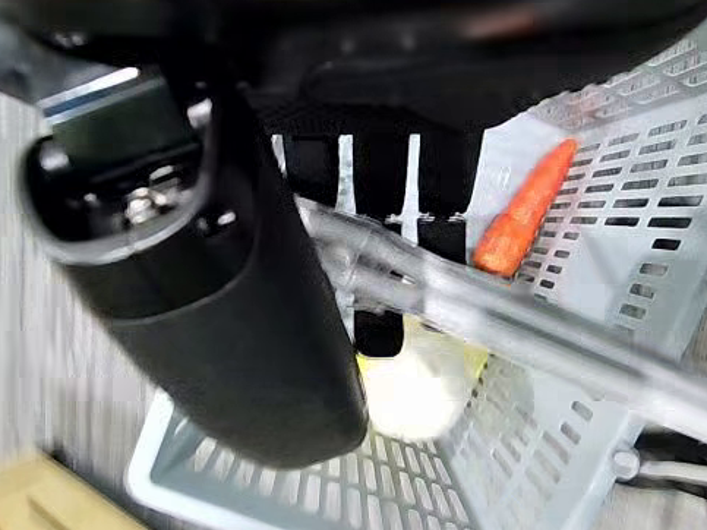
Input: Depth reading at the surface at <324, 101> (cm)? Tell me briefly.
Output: About 6.9 centimeters.
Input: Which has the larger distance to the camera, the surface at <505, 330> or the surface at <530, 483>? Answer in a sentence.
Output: It would be the surface at <530, 483>.
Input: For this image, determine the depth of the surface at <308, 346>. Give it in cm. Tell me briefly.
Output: About 7.1 centimeters.
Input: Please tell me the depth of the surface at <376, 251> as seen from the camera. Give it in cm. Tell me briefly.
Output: Close to 11.6 centimeters.
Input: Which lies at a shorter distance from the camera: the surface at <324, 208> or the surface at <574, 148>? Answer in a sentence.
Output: Pretty sure it's the surface at <324, 208>.
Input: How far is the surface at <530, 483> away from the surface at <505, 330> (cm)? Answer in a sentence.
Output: That's roughly 26.4 centimeters.
